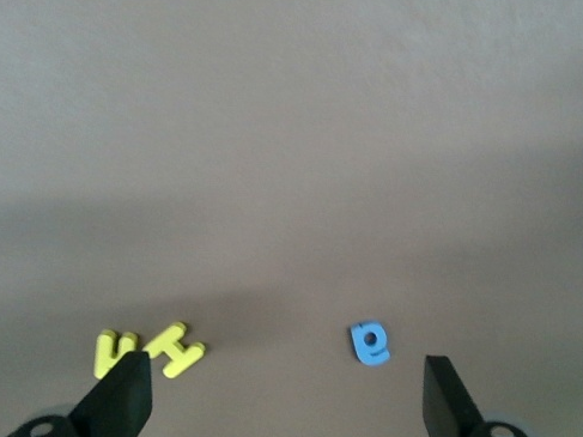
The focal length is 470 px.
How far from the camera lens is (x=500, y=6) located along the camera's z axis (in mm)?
289

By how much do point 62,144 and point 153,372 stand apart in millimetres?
168

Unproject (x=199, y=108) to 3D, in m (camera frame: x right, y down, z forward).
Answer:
(-0.058, -0.070, 0.296)

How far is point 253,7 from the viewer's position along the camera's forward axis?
28.3 cm

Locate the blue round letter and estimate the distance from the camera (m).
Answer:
[371, 343], 0.336 m

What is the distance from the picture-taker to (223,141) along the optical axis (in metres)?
0.30

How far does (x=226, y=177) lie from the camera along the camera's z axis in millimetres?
307

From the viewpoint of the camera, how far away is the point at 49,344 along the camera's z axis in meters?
0.33

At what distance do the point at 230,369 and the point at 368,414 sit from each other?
0.366 feet

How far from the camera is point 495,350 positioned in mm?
348

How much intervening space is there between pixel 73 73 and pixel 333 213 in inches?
7.31

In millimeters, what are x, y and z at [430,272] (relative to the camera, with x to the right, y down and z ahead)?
(100, 39, 331)

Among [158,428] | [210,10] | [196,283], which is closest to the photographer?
[210,10]

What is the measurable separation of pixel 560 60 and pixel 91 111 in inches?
12.17

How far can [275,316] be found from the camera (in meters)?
0.33

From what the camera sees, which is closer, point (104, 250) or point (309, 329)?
point (104, 250)

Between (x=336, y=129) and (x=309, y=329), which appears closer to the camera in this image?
(x=336, y=129)

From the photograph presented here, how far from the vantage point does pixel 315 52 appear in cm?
29.0
